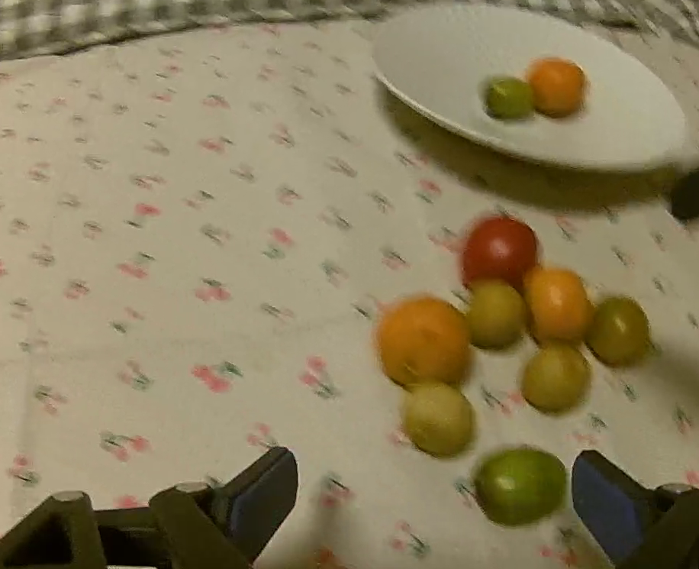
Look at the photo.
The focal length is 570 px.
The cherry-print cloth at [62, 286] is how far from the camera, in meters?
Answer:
0.25 m
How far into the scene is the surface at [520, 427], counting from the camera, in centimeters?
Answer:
21 cm
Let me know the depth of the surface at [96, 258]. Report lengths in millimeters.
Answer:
261 mm
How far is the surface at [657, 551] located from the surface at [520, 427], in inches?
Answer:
6 in
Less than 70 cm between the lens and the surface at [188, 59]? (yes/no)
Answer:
yes
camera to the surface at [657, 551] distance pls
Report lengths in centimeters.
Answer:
7 cm
